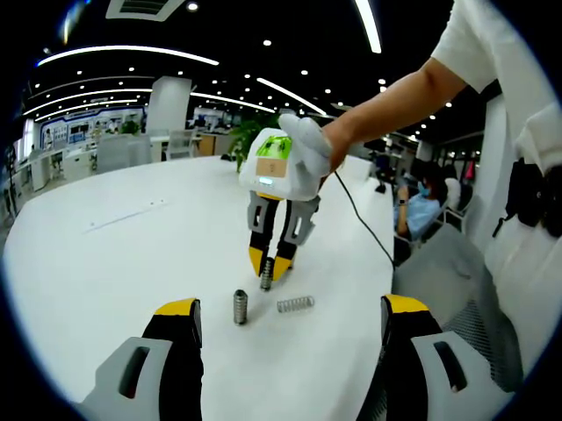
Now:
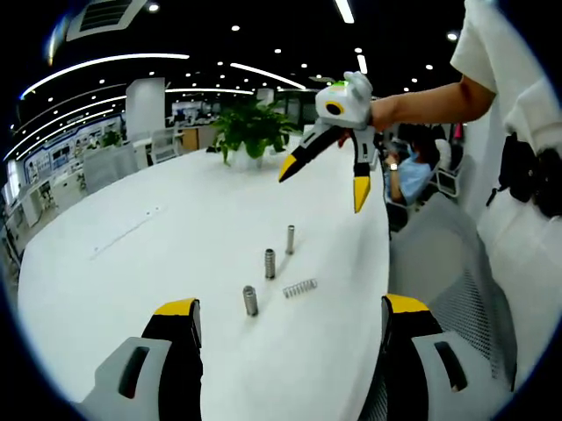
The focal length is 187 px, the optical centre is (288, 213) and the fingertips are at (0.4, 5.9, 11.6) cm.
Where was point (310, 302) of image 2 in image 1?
[305, 320]
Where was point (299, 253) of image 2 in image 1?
[298, 268]
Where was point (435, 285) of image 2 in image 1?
[437, 315]
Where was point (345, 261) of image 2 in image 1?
[346, 283]
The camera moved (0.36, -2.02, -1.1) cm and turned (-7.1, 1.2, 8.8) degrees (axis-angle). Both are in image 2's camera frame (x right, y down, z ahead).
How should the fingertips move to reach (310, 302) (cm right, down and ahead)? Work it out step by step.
In image 1: (305, 320)
Lens distortion: too large to triangulate
Depth ≈ 25.6 cm
Right of the camera ≈ 3.3 cm
Down from the camera ≈ 13.3 cm
From the fingertips = (right, down, depth) - fingertips = (3.3, 13.3, 25.6) - (0.4, 5.9, 11.6) = (2.9, 7.4, 14.0) cm
Is that point where the fingertips would close? no
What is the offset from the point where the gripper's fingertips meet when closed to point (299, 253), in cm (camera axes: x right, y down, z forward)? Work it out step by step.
In image 1: (298, 268)
Lens distortion: too large to triangulate
Depth ≈ 35.2 cm
Right of the camera = (x - centre x) · depth / focal length = (299 - 288) · 35.2 / 187 = 2.1 cm
Down from the camera = (y - centre y) · depth / focal length = (253 - 213) · 35.2 / 187 = 7.5 cm
From the fingertips = (right, down, depth) - fingertips = (2.1, 7.5, 35.2) - (0.4, 5.9, 11.6) = (1.7, 1.6, 23.6) cm
Is that point where the fingertips would close? no
